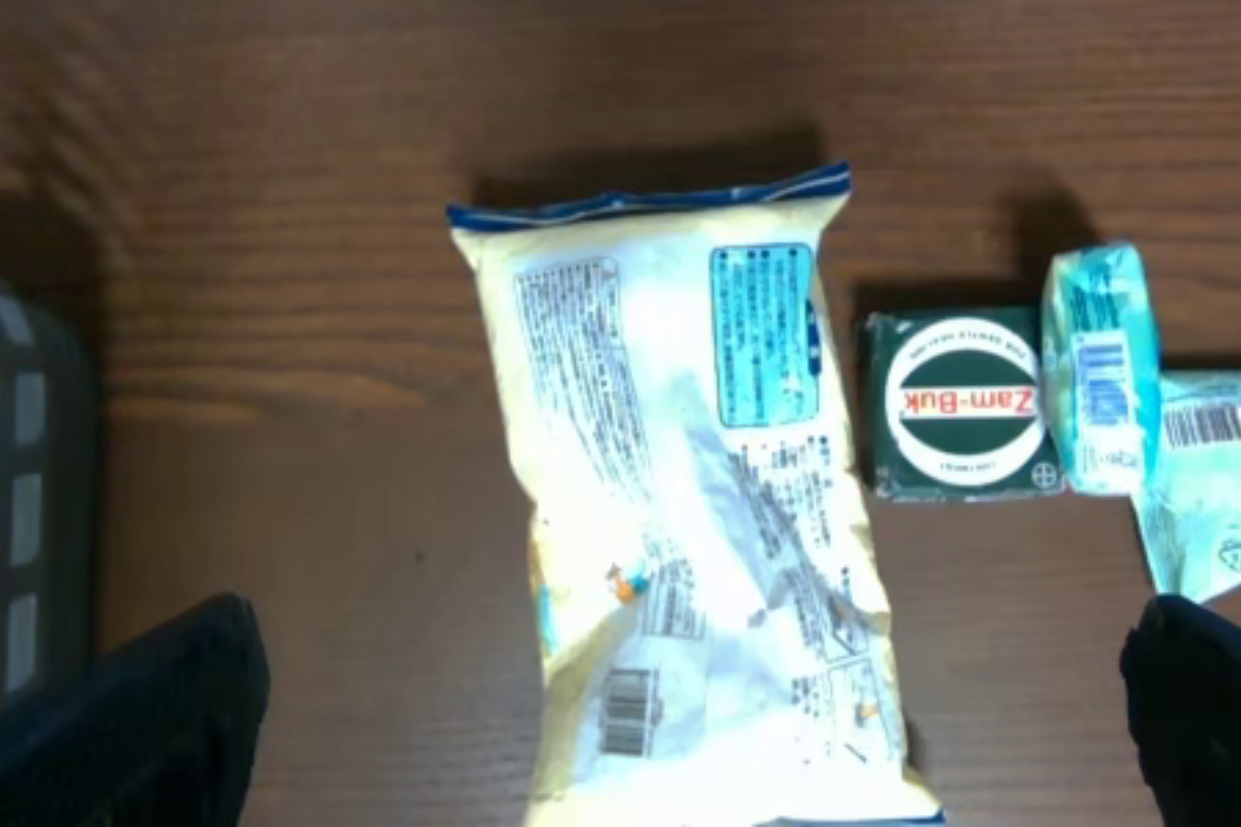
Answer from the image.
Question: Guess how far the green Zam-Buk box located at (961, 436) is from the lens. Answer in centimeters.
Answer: approximately 29.6 centimeters

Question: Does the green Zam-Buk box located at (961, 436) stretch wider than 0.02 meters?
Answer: yes

